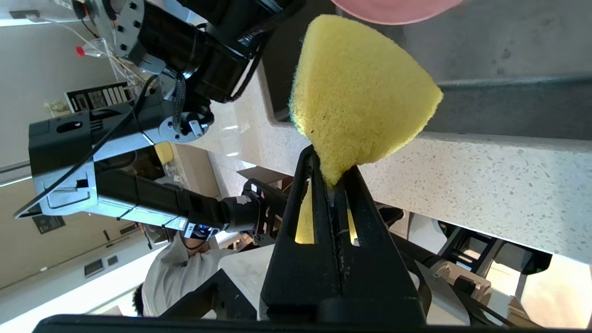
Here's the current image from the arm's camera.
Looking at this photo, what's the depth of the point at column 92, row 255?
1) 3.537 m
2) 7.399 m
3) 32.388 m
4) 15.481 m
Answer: 1) 3.537 m
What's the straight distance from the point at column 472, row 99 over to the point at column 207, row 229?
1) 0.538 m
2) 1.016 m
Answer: 1) 0.538 m
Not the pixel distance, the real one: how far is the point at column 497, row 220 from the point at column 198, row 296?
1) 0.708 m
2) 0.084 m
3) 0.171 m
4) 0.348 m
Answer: 4) 0.348 m
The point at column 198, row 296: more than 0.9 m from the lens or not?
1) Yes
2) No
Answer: 2) No
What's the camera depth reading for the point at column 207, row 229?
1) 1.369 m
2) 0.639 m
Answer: 2) 0.639 m
